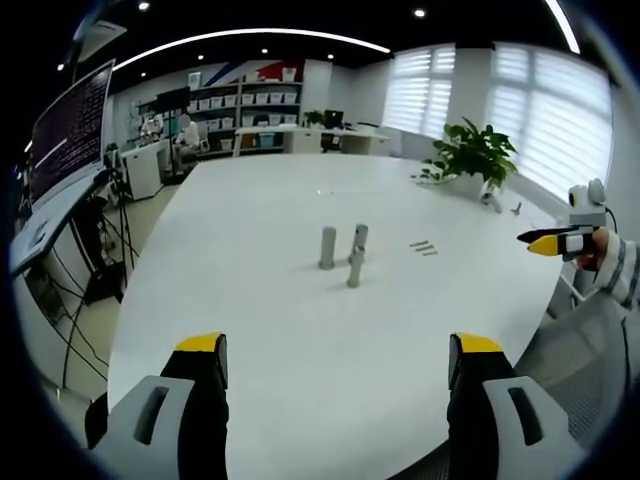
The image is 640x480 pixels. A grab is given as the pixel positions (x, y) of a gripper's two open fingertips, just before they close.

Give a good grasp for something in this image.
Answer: [[319, 238], [337, 257]]

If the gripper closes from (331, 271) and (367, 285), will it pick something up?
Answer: No

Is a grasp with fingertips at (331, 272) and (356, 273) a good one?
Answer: No

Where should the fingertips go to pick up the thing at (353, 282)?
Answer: [[339, 260], [373, 272]]

